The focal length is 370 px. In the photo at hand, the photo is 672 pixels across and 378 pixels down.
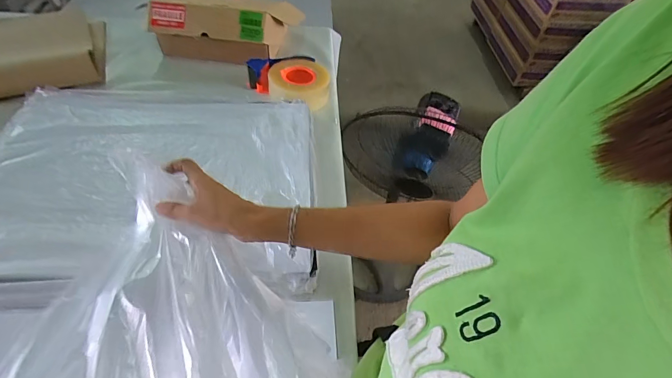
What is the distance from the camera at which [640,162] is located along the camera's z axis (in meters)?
0.155

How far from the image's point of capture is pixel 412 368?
9.72 inches

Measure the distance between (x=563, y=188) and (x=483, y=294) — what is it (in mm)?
71

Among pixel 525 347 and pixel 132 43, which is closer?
pixel 525 347

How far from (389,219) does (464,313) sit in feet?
0.611

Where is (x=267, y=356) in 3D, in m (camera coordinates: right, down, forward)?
(-0.066, 0.160, 0.357)

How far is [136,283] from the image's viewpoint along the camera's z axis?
368 millimetres

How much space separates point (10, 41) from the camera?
93.8cm

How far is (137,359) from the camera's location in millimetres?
329

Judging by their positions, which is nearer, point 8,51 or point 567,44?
point 8,51

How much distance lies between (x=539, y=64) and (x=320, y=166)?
7.442ft

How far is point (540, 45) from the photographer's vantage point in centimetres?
218.1

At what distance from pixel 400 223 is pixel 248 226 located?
16.1 cm

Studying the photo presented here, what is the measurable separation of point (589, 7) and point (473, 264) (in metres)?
2.647

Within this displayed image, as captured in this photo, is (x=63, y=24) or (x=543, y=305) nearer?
(x=543, y=305)

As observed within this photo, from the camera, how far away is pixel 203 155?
2.158ft

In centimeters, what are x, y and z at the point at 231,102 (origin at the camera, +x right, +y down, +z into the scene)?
(-21.2, -17.6, 75.7)

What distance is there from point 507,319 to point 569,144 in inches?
3.79

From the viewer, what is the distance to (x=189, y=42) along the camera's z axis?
869mm

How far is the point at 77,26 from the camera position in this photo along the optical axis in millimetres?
1002

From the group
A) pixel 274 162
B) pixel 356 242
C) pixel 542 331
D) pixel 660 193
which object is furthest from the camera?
pixel 274 162

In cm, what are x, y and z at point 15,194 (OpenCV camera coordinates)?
(-48.4, 0.9, 56.5)

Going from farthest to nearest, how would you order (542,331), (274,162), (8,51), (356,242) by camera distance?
(8,51), (274,162), (356,242), (542,331)
